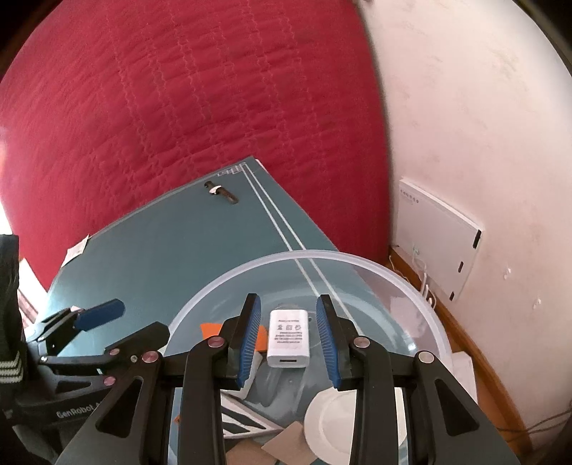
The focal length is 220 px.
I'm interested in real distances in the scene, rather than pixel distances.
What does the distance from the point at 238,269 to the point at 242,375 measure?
147mm

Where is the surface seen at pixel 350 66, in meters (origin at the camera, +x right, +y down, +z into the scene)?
(0.216, -0.585, 0.540)

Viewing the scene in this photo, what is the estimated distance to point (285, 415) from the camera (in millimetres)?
127

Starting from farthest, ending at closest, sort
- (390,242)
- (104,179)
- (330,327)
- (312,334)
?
(390,242) > (104,179) > (312,334) > (330,327)

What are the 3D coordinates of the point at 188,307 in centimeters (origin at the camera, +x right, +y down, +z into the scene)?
(-9.2, 6.2, 18.8)

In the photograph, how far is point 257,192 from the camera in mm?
421

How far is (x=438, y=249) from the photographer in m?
0.672

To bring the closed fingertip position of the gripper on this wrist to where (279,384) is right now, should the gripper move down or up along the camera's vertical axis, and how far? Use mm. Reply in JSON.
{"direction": "down", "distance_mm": 75}

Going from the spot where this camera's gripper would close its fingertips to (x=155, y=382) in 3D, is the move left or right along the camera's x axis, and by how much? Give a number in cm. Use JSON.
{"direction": "left", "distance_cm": 4.5}

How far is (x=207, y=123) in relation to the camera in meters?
0.542

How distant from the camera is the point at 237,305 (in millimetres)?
209

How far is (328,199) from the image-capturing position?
78.5 cm

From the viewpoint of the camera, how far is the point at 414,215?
758mm

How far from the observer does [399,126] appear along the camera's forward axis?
64.4cm

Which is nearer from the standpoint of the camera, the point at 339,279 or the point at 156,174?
the point at 339,279

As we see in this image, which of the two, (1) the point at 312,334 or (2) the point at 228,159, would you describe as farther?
(2) the point at 228,159

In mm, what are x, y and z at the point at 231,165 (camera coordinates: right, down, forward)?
(-163, -225, 612)

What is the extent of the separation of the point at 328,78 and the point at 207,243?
0.623 meters

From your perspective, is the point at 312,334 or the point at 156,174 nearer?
the point at 312,334

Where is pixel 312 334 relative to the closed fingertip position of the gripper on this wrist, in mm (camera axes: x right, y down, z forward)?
(22, 42, 48)

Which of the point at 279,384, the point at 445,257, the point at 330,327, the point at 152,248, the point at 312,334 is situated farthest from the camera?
the point at 445,257

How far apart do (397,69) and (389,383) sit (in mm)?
830

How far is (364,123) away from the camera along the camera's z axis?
0.667m

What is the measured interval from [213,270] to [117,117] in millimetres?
598

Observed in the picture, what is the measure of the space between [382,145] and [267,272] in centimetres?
76.2

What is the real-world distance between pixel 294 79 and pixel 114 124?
56.5 centimetres

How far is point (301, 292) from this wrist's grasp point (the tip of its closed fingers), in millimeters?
86
